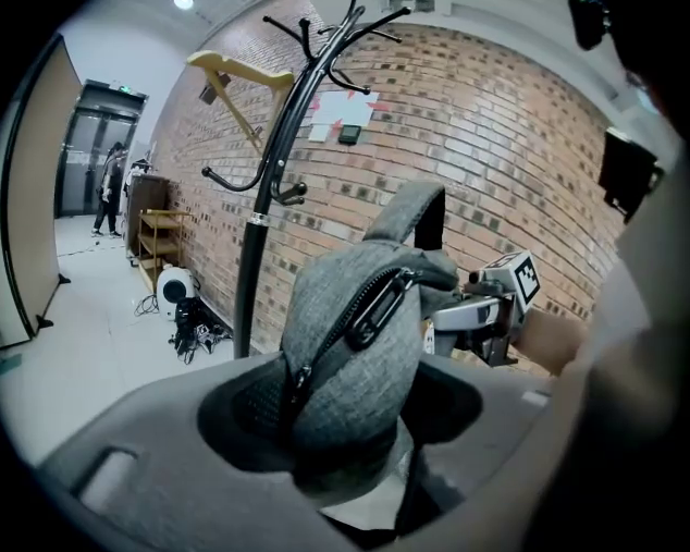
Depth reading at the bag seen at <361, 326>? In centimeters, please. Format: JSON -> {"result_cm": 8.3}
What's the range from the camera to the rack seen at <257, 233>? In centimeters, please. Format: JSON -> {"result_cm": 31.9}
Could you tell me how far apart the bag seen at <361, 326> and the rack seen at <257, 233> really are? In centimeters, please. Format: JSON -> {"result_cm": 32.8}
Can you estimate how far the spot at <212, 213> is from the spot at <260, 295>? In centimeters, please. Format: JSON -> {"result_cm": 74.1}
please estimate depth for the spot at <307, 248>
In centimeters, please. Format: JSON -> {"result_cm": 75.0}
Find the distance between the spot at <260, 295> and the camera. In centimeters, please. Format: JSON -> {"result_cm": 90.3}
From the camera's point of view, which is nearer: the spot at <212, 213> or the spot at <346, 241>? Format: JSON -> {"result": "spot at <346, 241>"}
